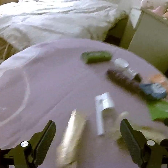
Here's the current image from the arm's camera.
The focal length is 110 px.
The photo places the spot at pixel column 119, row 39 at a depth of 175 centimetres.
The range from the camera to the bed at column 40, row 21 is 59 centimetres.
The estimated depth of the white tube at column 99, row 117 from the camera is 18 centimetres.
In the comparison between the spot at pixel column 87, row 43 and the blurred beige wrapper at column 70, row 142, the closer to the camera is the blurred beige wrapper at column 70, row 142.
